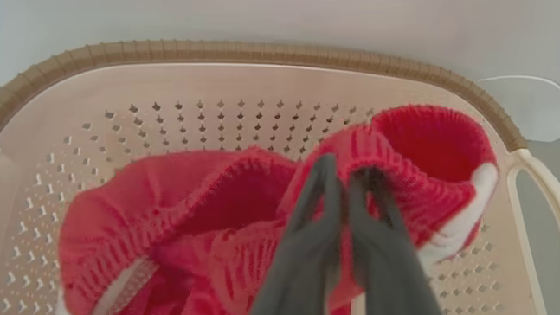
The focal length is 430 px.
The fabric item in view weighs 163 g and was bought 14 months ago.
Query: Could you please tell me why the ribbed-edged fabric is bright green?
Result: The ribbed-edged fabric is not green; it is red with some white parts.
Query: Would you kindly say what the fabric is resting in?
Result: The fabric is in a pale container with many small holes in its side.
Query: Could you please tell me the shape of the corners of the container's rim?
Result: Rounded and curved
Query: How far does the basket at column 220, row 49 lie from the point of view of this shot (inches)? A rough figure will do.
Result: 10 inches
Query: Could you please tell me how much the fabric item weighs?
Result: The fabric item weighs 163 g.
